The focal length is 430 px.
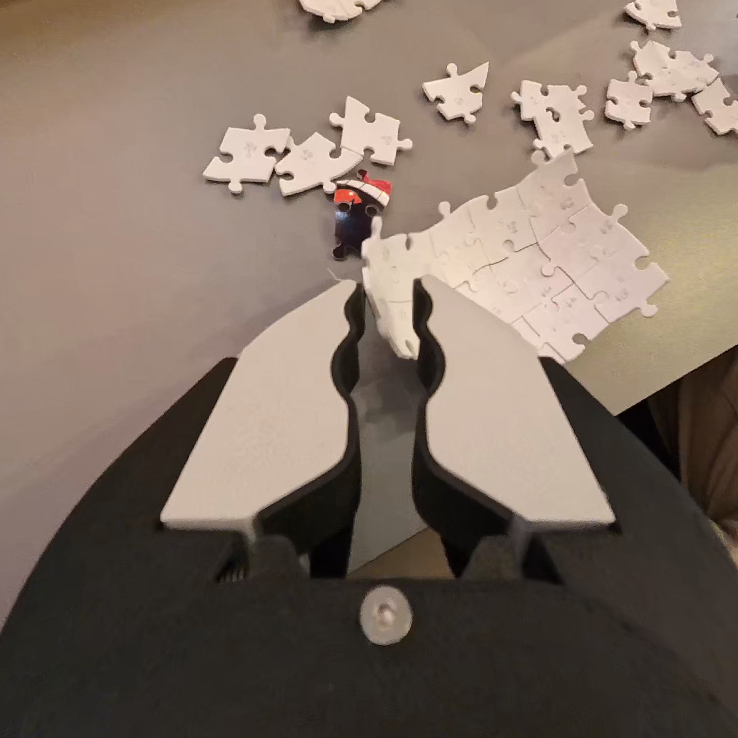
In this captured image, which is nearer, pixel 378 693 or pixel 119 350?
pixel 378 693

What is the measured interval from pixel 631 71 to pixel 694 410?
0.225 metres

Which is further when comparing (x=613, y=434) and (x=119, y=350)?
(x=119, y=350)

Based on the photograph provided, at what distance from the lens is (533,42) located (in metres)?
0.218

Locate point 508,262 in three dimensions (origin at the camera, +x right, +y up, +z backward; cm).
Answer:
(6.2, 4.8, -18.2)

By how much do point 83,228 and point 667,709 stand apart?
0.212m

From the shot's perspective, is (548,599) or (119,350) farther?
(119,350)

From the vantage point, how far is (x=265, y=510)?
0.222ft

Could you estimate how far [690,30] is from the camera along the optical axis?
237mm

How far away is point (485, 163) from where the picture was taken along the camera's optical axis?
201mm

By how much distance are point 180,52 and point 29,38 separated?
6.2 cm

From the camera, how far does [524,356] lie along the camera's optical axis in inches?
3.65

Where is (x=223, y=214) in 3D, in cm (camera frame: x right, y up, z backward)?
(-6.2, 6.8, -18.0)

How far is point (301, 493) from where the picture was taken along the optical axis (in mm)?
70

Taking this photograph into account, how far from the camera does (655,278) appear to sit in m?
0.168

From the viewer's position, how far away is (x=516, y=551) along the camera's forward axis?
6.5 centimetres

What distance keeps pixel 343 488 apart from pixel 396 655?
0.028 m

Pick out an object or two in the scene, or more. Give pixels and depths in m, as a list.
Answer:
- curved puzzle panel (530, 265): 0.181 m
